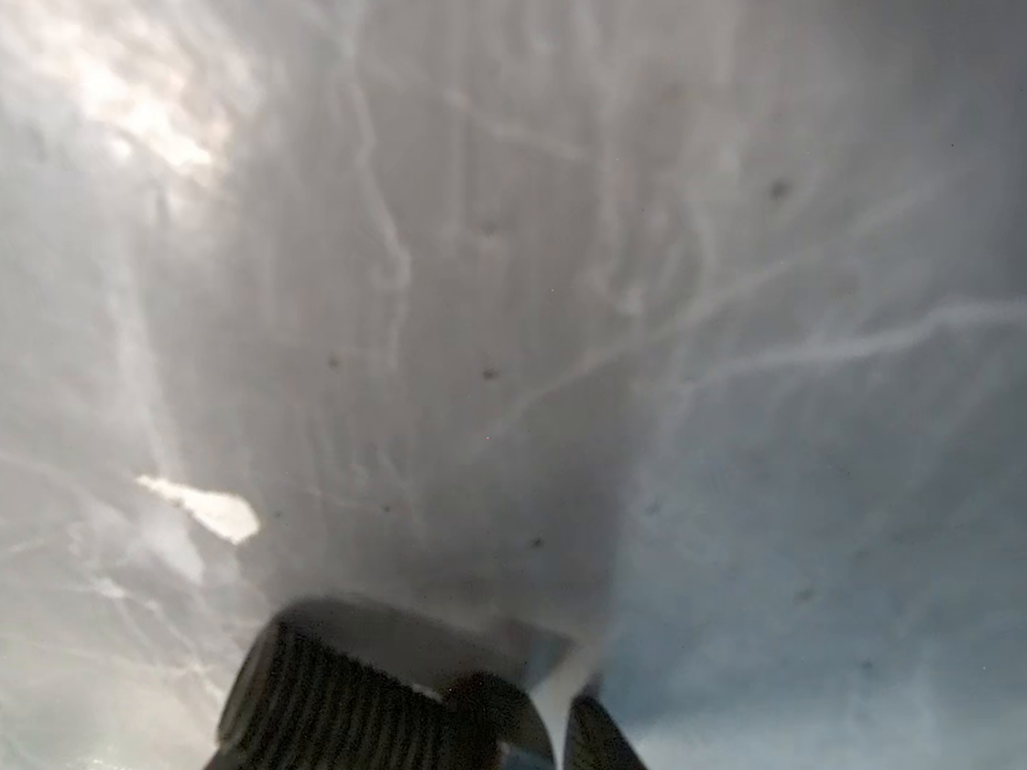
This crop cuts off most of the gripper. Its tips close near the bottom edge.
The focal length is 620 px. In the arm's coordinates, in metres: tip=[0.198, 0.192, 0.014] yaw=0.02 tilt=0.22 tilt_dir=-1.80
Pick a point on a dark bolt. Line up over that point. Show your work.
Dark bolt: at (354, 733)
Where the gripper would land: (416, 735)
Error right in the picture ≈ -0.007 m
Error up in the picture ≈ 0.022 m
Picture right, in the arm's axes = (cos(yaw), sin(yaw)) = (cos(0.02), sin(0.02)) = (1.000, 0.020)
Picture up, in the arm's axes = (-sin(yaw), cos(yaw)) = (-0.020, 1.000)
Move = error right * picture right + error up * picture up = -0.007 * (1.000, 0.020) + 0.022 * (-0.020, 1.000) = (-0.007, 0.022) m
Goal = tip + move = (0.198, 0.192) + (-0.007, 0.022) = (0.191, 0.214) m
Distance to move = sqrt((-0.007)^2 + 0.022^2) = 0.023 m
Lined up already (within 0.02 m)? 0.023 >= 0.02, so no
